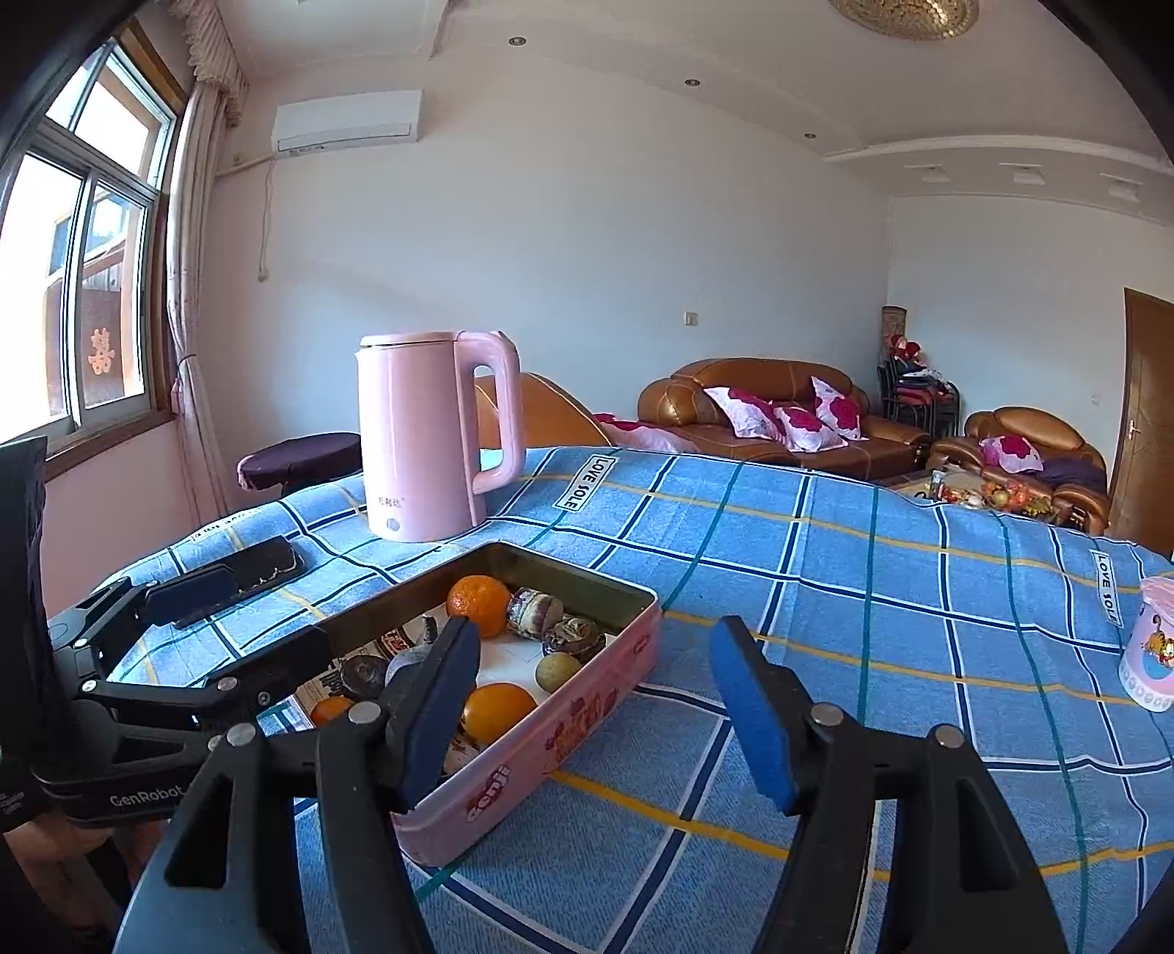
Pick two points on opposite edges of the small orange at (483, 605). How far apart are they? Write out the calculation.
Actual size ≈ 4.4 cm
Opposite edges: (454, 584), (506, 621)
Size in the image = sqrt((506 - 454)^2 + (621 - 584)^2) = 64 px
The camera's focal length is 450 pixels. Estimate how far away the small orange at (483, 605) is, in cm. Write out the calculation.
Depth = focal length * actual size / size in the image = 450 * 4.4 / 64 = 30.9 cm
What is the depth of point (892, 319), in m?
3.41
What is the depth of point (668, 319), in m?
2.64
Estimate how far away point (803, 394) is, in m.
2.81
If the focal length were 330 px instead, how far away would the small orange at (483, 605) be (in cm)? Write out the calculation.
Depth = focal length * actual size / size in the image = 330 * 4.4 / 64 = 22.7 cm
